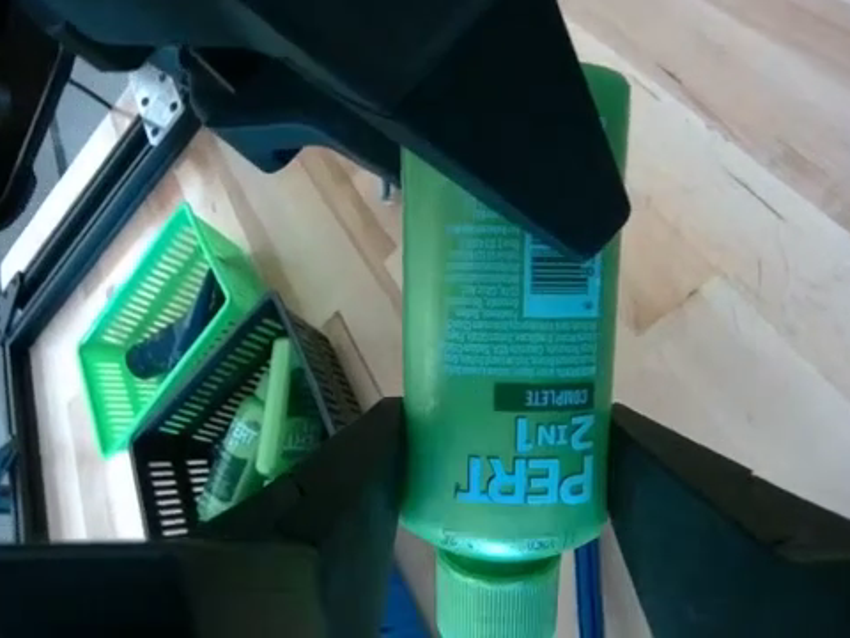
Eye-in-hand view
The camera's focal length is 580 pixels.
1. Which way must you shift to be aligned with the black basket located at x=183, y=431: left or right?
left
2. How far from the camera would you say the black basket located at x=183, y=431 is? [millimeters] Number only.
382
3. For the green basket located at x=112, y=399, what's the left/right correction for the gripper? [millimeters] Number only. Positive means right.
-258
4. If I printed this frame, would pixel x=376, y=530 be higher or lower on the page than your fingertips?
lower
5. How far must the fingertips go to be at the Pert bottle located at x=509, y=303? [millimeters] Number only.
30
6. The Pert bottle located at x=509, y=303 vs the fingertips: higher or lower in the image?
higher
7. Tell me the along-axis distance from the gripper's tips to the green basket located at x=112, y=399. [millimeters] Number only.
276
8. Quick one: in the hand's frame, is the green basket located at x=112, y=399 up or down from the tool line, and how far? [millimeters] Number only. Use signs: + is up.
-139
